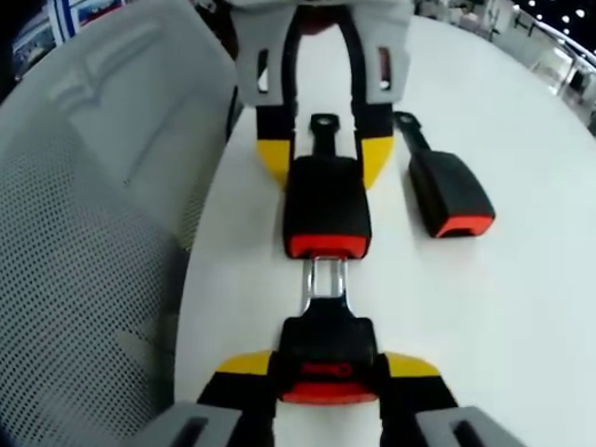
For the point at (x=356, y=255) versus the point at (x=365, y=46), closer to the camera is the point at (x=365, y=46).
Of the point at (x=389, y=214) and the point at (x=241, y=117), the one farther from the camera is the point at (x=241, y=117).
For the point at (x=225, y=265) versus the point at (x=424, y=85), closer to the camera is the point at (x=225, y=265).
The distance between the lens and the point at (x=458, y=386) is 4 inches.
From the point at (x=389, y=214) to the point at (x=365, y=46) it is 5 inches.
